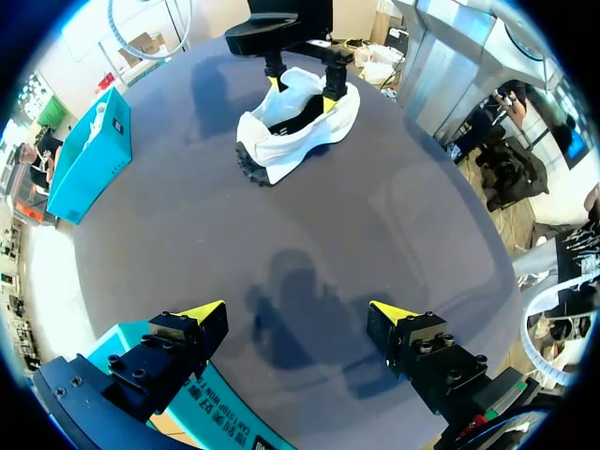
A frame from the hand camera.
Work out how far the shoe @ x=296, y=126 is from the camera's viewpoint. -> About 12.3 inches.
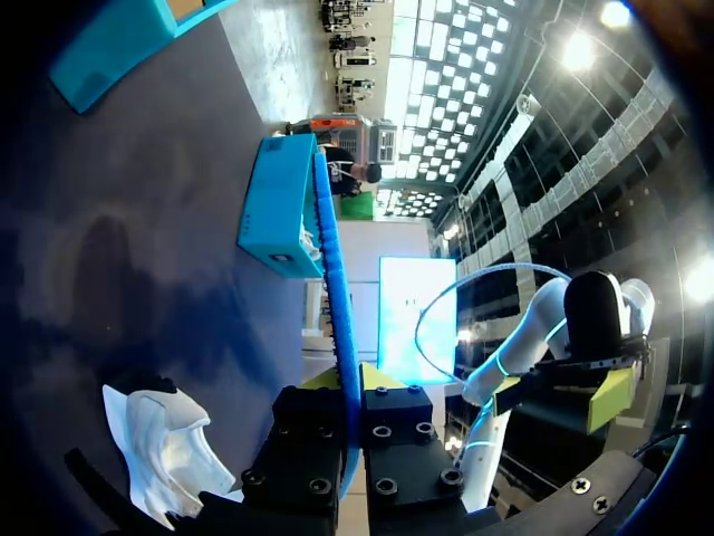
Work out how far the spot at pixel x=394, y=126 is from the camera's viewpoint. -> About 104.6 inches.
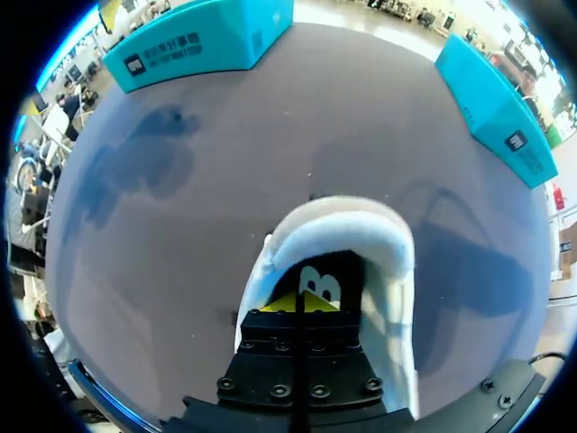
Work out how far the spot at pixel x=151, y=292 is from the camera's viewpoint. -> About 5.8 inches.
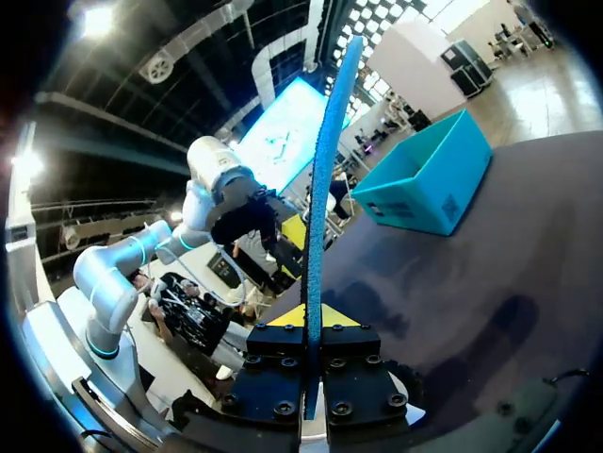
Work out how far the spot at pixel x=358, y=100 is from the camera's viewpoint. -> About 229.2 inches.
